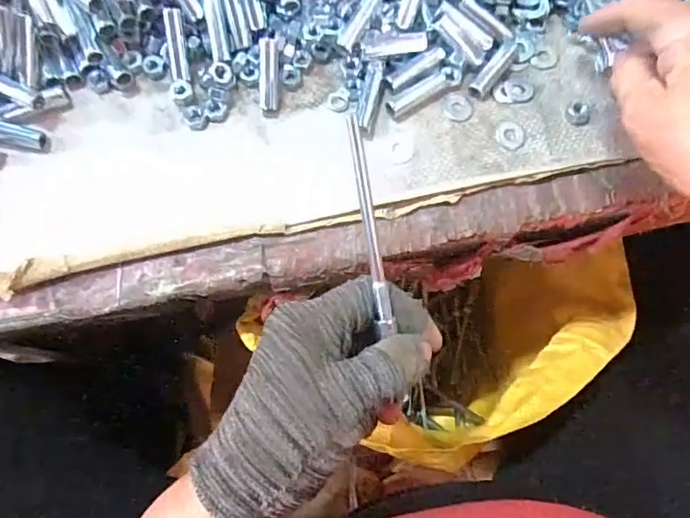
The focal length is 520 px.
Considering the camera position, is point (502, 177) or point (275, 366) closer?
point (275, 366)

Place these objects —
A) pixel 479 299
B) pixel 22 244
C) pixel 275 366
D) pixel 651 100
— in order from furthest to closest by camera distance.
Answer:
pixel 479 299 > pixel 22 244 > pixel 651 100 > pixel 275 366

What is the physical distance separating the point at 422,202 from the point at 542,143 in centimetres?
8.6

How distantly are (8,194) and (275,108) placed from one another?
0.170 meters

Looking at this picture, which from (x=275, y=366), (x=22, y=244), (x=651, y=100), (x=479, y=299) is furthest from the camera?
(x=479, y=299)

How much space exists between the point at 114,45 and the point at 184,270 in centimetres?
15.2

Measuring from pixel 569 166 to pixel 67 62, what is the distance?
0.321 meters

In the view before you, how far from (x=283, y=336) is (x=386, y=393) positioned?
0.054 metres

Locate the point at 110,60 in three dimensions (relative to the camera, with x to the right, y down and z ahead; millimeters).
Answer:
(-144, -122, 318)

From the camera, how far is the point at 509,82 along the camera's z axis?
1.112ft

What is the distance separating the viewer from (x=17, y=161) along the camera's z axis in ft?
1.041

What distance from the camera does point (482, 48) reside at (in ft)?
1.102

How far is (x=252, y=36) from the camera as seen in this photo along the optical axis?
1.065 feet

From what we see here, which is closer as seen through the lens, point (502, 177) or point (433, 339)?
point (433, 339)

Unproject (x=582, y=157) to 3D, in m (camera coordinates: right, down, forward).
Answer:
(0.149, -0.063, 0.325)

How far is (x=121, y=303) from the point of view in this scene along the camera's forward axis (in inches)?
11.96

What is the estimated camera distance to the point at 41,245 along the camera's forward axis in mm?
303

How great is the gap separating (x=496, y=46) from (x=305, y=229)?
0.174m

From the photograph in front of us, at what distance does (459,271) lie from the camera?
34.6cm

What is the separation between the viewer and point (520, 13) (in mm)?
342

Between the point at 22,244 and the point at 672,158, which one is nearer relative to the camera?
the point at 672,158

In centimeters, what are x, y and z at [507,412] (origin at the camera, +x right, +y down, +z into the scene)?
(11.9, 11.2, 38.4)

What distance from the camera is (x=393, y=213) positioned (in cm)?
31.8
